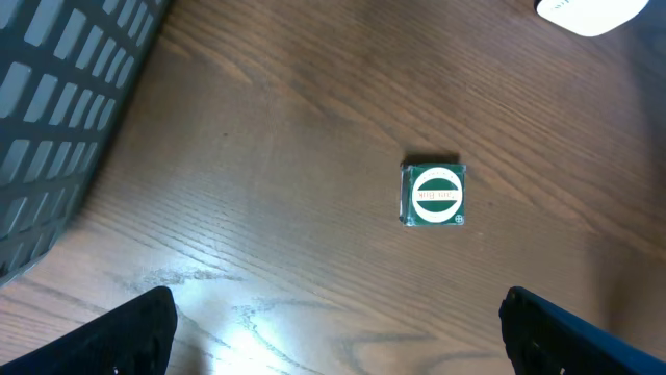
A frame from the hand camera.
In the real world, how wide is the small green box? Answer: About 6.6cm
